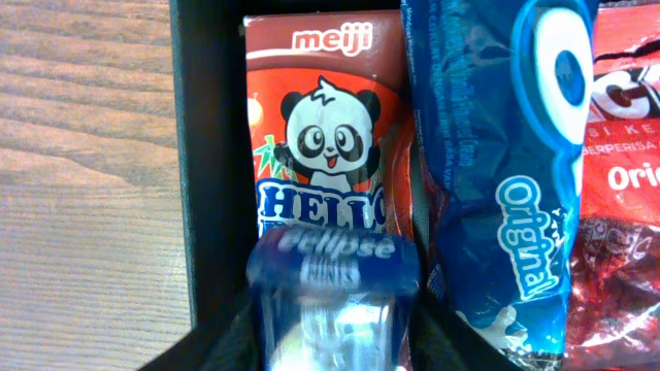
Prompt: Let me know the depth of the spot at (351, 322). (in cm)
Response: 7.6 cm.

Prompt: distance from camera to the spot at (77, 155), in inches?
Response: 6.7 in.

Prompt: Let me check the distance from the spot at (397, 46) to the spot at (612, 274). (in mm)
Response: 99 mm.

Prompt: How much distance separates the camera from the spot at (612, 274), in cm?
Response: 10.6 cm.

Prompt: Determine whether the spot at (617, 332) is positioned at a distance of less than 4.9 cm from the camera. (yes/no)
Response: No.

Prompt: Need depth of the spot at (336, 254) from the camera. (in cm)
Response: 7.8 cm.

